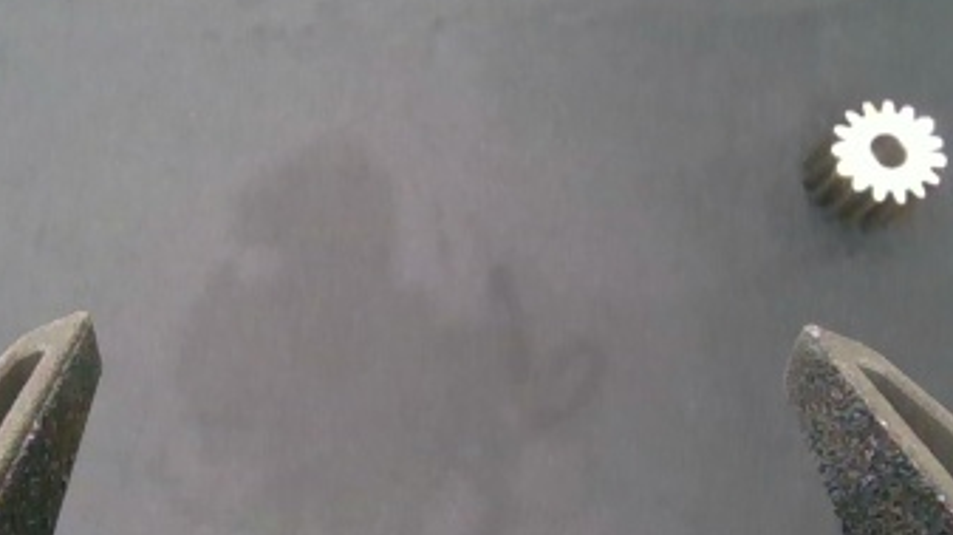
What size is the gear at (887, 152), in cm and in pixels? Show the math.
True size ≈ 4.5 cm
Endpoints: (838, 211), (919, 116)
Apparent size = √((919 − 838)² + (211 − 116)²) = 125 px
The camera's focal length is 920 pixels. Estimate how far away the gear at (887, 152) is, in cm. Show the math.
Distance from the camera = focal length × true size ÷ apparent size = 920 × 4.5 ÷ 125 = 33.1 cm
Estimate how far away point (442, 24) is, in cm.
37.8
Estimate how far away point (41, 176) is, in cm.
35.8
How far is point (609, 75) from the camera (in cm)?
37.4
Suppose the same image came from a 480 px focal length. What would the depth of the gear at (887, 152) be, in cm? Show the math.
Distance from the camera = focal length × true size ÷ apparent size = 480 × 4.5 ÷ 125 = 17.3 cm
